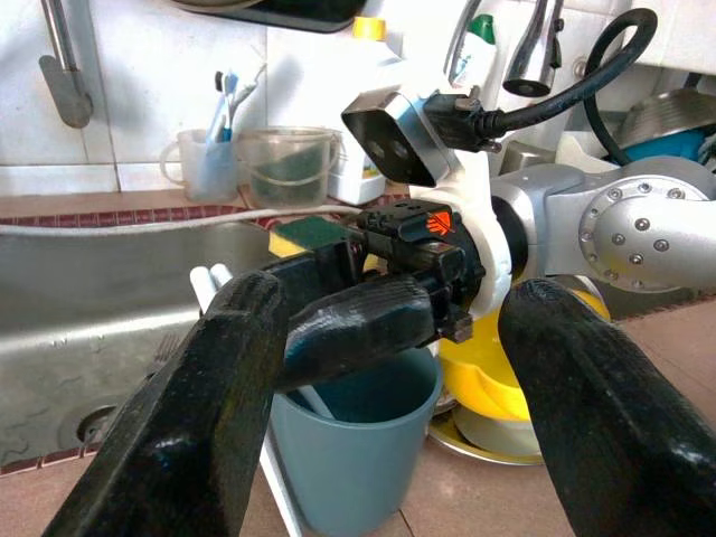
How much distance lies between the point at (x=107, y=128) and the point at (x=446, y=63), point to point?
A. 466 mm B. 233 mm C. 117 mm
A. 466 mm

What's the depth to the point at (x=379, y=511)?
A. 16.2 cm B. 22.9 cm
B. 22.9 cm

